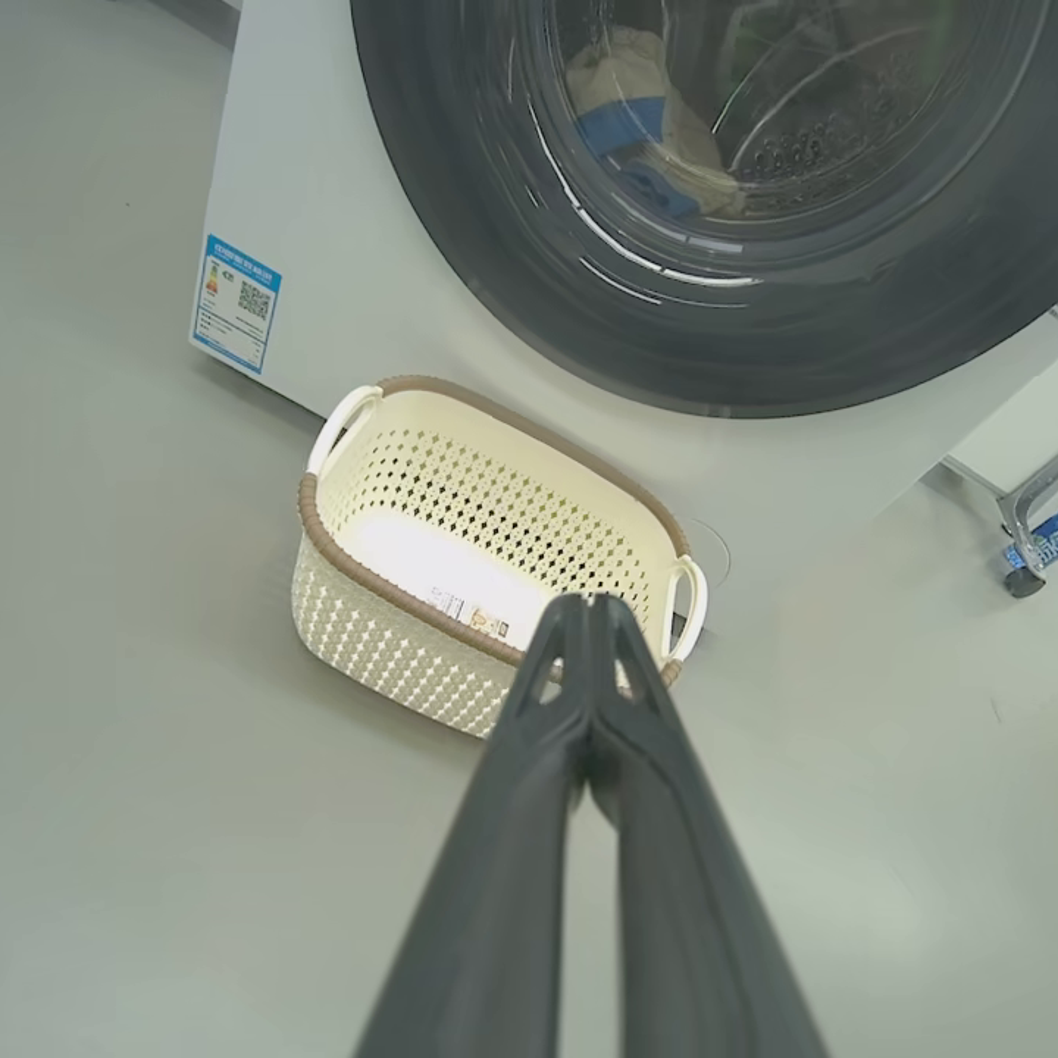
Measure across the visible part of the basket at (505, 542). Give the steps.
Physical span: about 26.1 cm
Edges: (421, 711), (558, 437)
Span in the image = sqrt((558 - 421)^2 + (711 - 437)^2) = 306 px
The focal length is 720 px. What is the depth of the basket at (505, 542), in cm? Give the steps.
Distance = focal length * physical span / span in the image = 720 * 26.1 / 306 = 61.4 cm
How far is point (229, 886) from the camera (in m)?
0.434
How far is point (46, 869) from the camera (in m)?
0.395
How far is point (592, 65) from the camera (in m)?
0.530
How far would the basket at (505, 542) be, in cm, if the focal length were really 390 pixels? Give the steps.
Distance = focal length * physical span / span in the image = 390 * 26.1 / 306 = 33.3 cm
